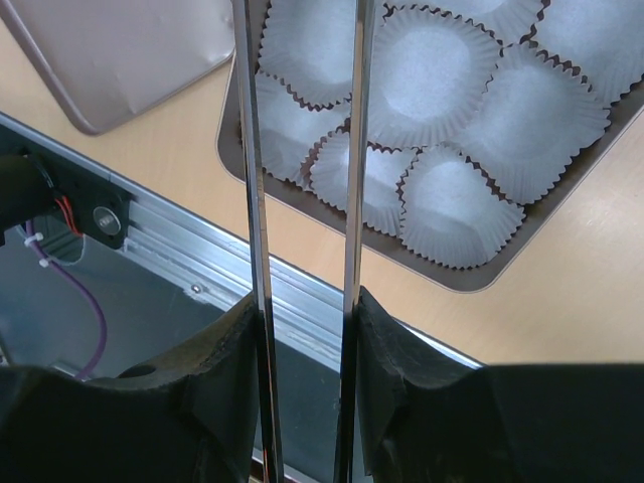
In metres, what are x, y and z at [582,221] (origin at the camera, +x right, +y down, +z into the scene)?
(0.163, -0.014, 0.248)

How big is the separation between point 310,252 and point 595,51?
22.4cm

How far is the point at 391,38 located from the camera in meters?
0.222

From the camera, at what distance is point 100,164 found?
358 millimetres

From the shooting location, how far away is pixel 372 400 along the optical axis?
0.088 meters

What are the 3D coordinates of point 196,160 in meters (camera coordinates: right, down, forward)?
(-0.103, -0.068, 0.322)

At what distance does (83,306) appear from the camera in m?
0.477

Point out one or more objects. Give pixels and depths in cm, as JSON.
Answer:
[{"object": "tin", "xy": [473, 282], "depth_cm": 27.7}]

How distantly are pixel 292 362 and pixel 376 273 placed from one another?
150 mm

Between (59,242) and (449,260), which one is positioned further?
(59,242)

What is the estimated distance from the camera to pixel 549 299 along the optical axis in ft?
0.920

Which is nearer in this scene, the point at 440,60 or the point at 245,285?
the point at 440,60

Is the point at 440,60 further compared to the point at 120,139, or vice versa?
the point at 120,139

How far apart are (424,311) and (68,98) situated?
34.3 cm

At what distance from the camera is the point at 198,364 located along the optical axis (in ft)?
0.257

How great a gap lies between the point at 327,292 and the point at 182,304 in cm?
16.8

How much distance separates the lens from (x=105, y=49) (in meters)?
0.296

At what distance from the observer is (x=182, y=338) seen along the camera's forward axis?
17.44 inches
